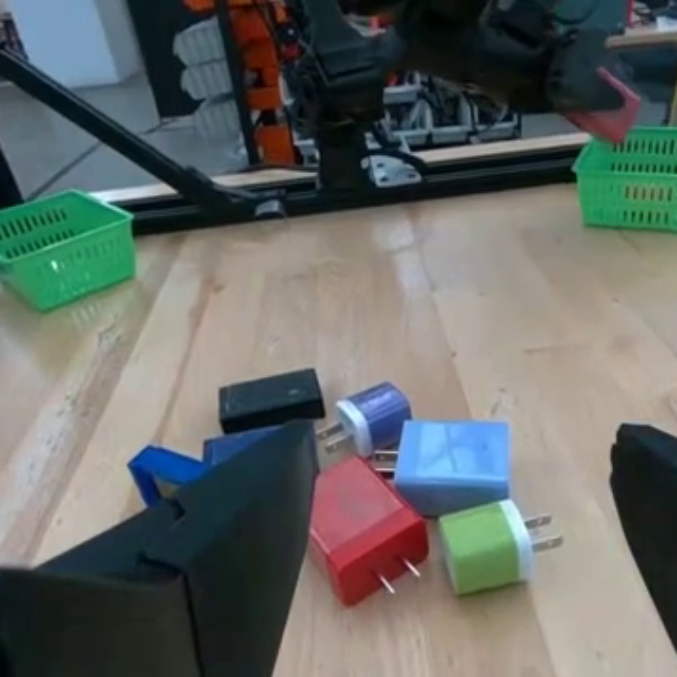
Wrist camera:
Q: Which way along the image's horizontal axis does the black rectangle at [272, 397] need to go to meet the light-blue block at [452, 461]? Reply with left or right.
A: right
Q: Is the red block at [366, 530] past the 9.6 cm mark from the gripper's fingertips when measured in a straight line?
A: yes
Q: I need the image direction: is the red block at [366, 530] up or down from the black rectangle at [272, 397] in this shot?
A: down
Q: Would a 11 cm advance of the gripper push its fingertips past the spot where they're even with the black rectangle at [272, 397]?
A: no
